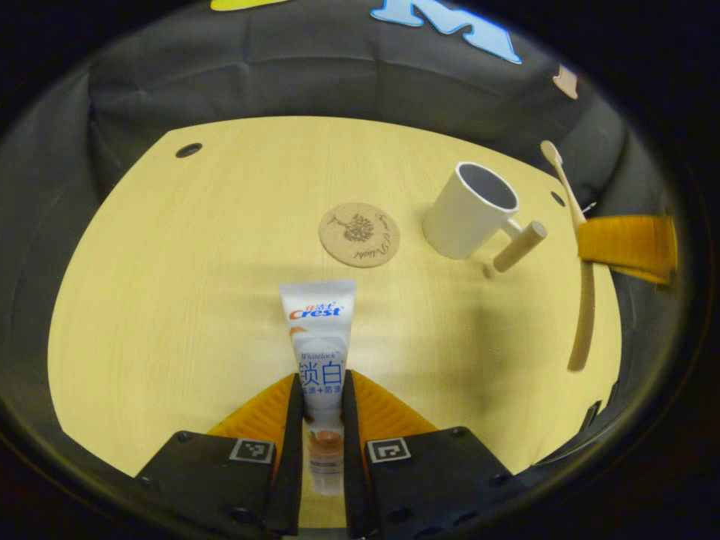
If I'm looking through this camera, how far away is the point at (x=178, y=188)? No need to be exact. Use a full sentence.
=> From where the picture was taken, the point at (x=178, y=188) is about 29 centimetres away.
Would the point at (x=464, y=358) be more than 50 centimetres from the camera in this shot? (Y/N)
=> N
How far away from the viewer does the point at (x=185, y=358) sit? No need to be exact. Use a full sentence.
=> Relative to the camera, the point at (x=185, y=358) sits at a depth of 19 centimetres.
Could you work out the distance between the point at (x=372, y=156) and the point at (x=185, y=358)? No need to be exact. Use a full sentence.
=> distance from the point at (x=372, y=156) to the point at (x=185, y=358) is roughly 47 centimetres
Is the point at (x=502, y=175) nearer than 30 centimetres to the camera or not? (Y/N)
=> N
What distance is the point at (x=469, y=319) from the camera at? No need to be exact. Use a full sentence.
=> The depth of the point at (x=469, y=319) is 28 centimetres.
